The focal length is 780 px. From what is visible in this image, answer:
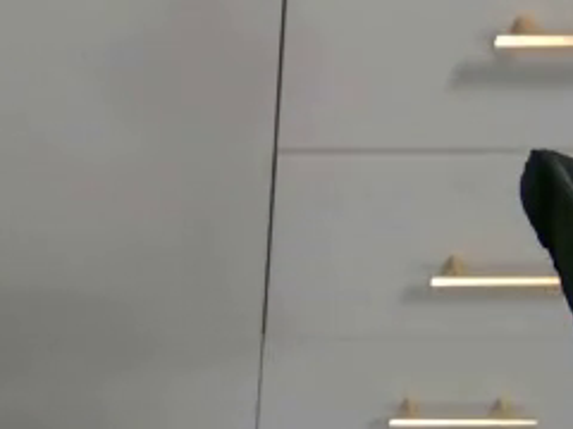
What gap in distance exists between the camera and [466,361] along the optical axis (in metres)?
0.85

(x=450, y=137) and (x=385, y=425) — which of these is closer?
(x=450, y=137)

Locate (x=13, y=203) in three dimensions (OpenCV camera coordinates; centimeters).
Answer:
(-22.7, -0.9, 62.7)

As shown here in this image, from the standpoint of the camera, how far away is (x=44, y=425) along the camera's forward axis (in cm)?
91.1

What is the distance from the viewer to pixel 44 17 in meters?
0.50

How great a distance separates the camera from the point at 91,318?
75.3 cm

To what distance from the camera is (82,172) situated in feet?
1.99

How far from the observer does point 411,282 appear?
744 millimetres

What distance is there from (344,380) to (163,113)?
1.378 feet

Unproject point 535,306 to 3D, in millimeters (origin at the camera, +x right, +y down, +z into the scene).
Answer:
(235, 87, 791)

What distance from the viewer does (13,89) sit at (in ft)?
1.76

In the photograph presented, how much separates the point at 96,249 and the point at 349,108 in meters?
0.26

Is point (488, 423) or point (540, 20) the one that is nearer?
point (540, 20)

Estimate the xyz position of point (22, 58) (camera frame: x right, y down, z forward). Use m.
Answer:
(-0.182, -0.108, 0.518)

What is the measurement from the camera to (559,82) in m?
0.59

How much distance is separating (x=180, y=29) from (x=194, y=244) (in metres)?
0.22

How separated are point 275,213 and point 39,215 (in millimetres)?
199

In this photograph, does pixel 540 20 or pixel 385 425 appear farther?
pixel 385 425

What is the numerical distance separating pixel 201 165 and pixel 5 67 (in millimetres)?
168

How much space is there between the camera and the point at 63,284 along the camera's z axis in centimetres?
71.0

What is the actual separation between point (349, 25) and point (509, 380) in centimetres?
50.9
